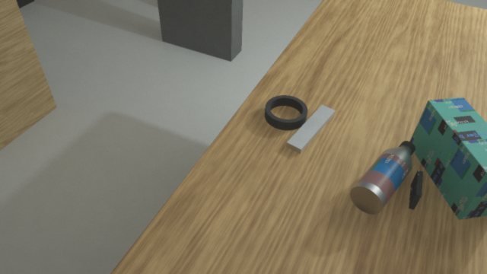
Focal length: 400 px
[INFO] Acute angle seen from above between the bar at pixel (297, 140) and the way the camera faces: 34°
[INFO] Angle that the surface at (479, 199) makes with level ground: 90°
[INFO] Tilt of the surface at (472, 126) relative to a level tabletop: 0°
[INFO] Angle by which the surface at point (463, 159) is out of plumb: 0°
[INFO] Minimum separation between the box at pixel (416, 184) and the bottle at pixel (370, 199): 11 millimeters
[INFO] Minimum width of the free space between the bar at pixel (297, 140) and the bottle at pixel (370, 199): 137 millimeters
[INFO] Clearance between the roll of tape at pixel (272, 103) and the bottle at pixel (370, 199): 183 millimeters
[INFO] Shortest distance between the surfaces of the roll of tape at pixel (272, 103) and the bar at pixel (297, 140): 5 millimeters
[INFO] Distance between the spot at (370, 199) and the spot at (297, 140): 205 millimeters
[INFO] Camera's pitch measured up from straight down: 46°
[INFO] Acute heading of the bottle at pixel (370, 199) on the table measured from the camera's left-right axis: 49°
